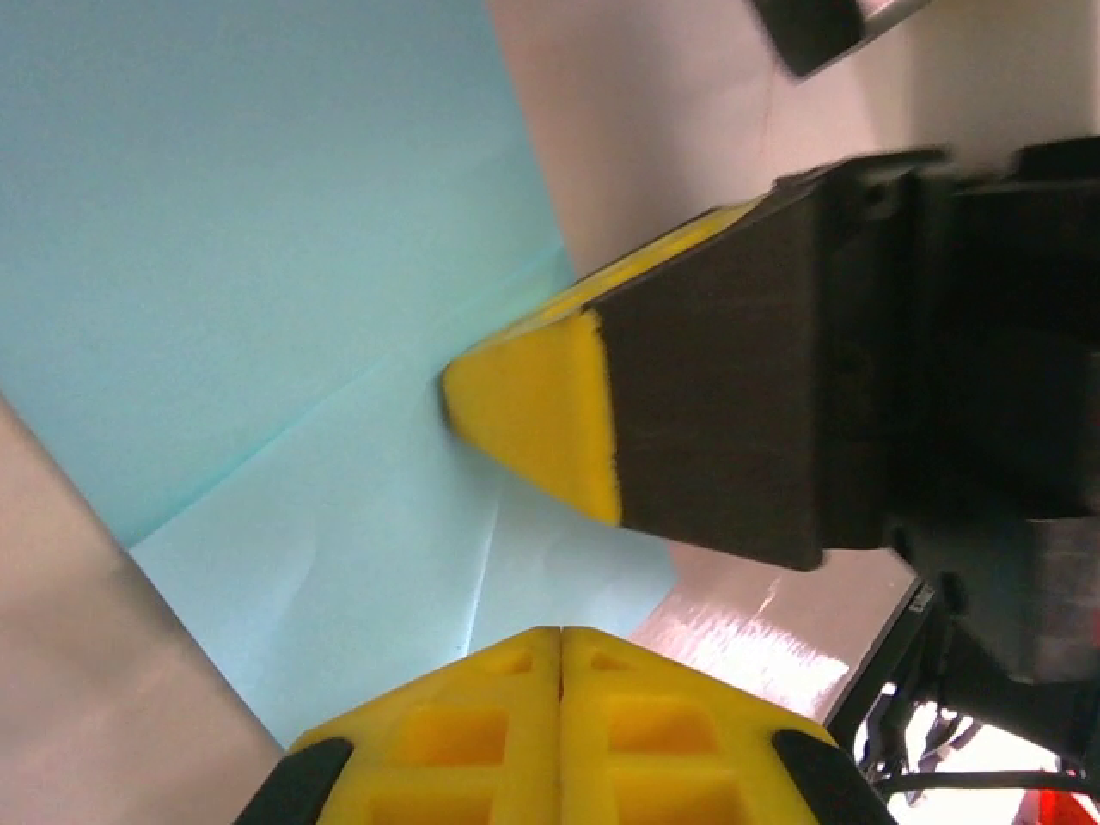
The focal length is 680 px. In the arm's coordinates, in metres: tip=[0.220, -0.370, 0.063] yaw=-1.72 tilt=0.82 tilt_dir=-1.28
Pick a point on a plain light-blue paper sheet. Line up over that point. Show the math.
Plain light-blue paper sheet: pixel (272, 205)
Spot straight below the gripper: (392, 578)
Gap right in the picture ≈ -0.019 m
Gap up in the picture ≈ 0.066 m
Picture right, in the arm's axes = (cos(yaw), sin(yaw)) = (cos(-1.72), sin(-1.72)) = (-0.149, -0.989)
Picture up, in the arm's axes = (-sin(yaw), cos(yaw)) = (0.989, -0.149)
Move = gap right × picture right + gap up × picture up = -0.019 × (-0.149, -0.989) + 0.066 × (0.989, -0.149) = (0.068, 0.009) m
Goal = tip + move = (0.220, -0.370) + (0.068, 0.009) = (0.288, -0.361) m
Length of the move = √(0.068² + 0.009²) = 0.069 m
Lined up already (within 0.02 m)? 0.069 ≥ 0.02, so no
